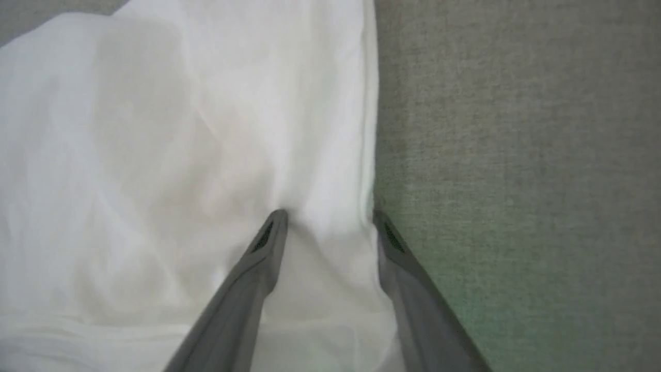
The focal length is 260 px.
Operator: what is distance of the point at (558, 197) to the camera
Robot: I'd say 0.081 m.
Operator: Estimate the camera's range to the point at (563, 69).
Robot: It's roughly 0.082 m from the lens.
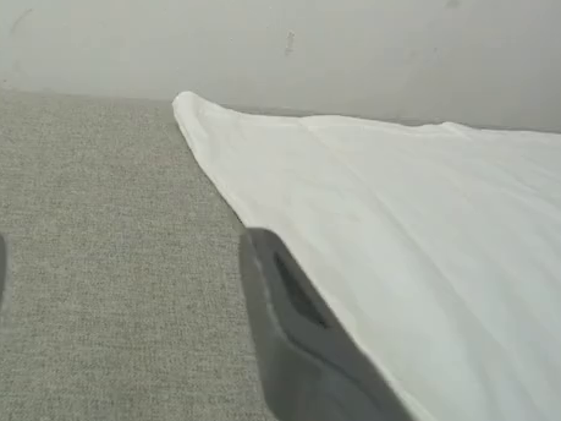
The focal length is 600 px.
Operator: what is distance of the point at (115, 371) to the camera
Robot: I'd say 0.185 m.
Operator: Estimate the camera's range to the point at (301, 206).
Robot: It's roughly 0.270 m from the lens.
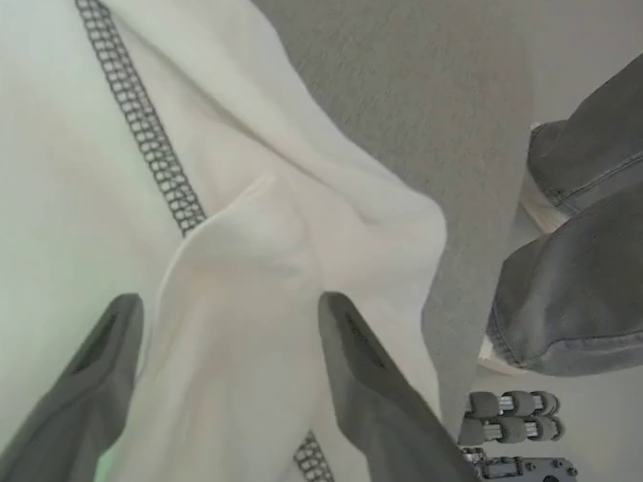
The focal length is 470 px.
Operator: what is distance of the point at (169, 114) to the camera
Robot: I'd say 0.122 m.
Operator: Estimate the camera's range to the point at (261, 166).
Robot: It's roughly 0.132 m from the lens.
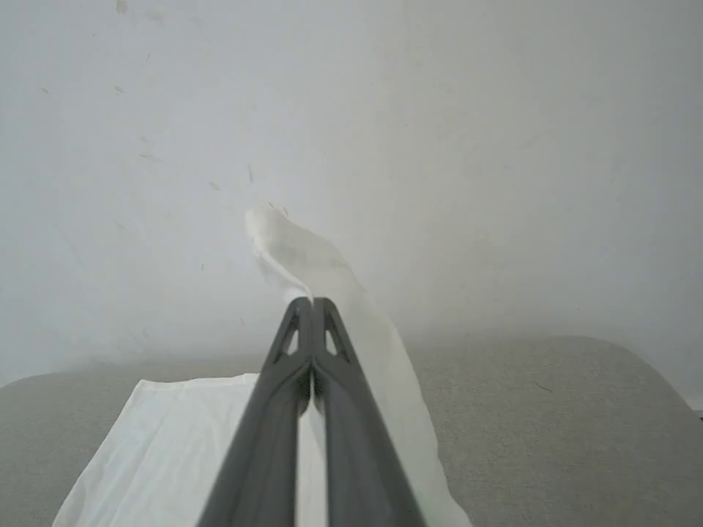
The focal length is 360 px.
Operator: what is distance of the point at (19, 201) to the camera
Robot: I'd say 0.531 m.
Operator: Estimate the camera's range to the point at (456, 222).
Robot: It's roughly 0.520 m from the lens.
